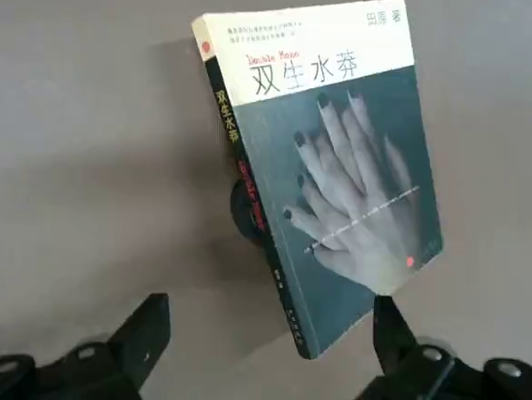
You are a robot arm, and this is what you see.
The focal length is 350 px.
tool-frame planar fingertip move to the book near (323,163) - Right 0.028 m, up 0.056 m.
